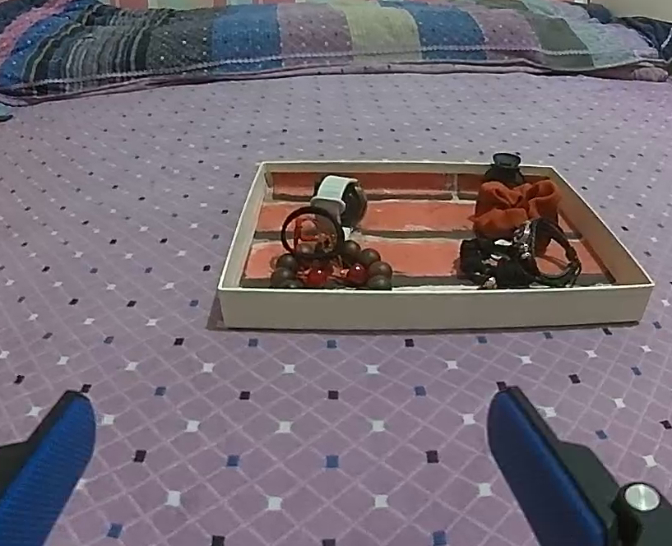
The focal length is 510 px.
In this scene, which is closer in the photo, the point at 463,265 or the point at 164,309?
the point at 164,309

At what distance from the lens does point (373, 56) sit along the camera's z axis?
1090 mm

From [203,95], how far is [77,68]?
0.394 m

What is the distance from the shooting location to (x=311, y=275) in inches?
15.52

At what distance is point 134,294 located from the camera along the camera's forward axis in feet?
1.282

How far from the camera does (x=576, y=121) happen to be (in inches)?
31.52

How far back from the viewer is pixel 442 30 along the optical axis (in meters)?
1.104

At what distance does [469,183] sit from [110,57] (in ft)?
3.173

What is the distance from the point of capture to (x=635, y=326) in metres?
0.350

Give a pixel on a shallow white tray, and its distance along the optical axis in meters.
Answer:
(432, 312), 0.346 meters

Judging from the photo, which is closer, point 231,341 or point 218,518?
point 218,518

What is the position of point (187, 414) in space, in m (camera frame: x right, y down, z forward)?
(-0.087, 0.085, 0.286)

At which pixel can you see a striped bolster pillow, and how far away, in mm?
[288, 40], 1079 mm

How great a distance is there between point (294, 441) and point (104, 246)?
0.305 meters

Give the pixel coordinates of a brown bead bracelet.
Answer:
(333, 272)

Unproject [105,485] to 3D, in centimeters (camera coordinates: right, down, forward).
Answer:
(-12.1, 11.7, 23.5)

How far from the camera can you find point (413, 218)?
1.633 ft

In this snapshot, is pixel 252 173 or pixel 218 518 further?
pixel 252 173

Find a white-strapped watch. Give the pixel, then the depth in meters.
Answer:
(339, 198), 0.408 meters

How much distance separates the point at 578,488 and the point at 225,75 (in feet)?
3.769

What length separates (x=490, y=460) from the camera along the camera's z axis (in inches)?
10.00

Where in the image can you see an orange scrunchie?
(516,205)
